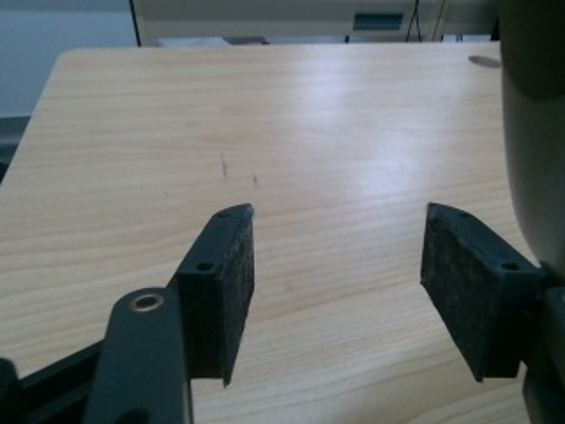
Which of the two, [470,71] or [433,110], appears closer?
[433,110]

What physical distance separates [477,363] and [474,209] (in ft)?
0.735

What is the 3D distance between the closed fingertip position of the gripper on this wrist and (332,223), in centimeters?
14.3

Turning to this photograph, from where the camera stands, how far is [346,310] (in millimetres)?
203

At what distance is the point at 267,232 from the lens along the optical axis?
24.6 cm

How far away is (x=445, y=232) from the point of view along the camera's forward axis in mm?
88

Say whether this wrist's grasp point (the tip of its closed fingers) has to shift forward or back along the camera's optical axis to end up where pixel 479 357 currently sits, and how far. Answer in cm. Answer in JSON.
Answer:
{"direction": "back", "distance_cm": 3.8}

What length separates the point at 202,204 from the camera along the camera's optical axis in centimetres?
26.4

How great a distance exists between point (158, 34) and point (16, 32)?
0.419 m

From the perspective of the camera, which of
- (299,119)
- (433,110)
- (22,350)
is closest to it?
(22,350)

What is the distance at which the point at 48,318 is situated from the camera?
193mm

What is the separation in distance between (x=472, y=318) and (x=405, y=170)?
0.243 m

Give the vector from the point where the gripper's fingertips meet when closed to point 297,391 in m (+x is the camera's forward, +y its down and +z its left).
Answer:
(0.057, 0.072, 0.008)

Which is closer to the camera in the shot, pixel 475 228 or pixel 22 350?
pixel 475 228

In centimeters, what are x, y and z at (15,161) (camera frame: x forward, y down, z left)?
(29.0, -3.7, 19.7)

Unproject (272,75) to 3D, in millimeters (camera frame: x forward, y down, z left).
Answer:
(441, -157, 11)

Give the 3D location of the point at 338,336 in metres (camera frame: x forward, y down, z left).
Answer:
(0.191, 0.063, -0.028)

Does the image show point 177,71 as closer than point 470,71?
Yes

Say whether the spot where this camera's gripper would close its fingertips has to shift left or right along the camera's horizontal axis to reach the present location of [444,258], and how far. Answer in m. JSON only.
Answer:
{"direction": "right", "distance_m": 0.023}

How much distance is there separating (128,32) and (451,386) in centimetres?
142.5

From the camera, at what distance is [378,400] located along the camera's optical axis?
16.8cm

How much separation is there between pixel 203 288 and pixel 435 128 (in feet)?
1.146

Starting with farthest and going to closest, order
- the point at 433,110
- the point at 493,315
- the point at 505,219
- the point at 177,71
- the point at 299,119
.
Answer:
the point at 177,71 > the point at 433,110 > the point at 299,119 > the point at 505,219 > the point at 493,315

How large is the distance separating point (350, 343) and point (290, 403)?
0.042 metres

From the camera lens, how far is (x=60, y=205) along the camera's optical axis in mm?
256

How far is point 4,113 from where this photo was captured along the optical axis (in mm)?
1349

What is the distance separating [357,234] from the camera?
0.814ft
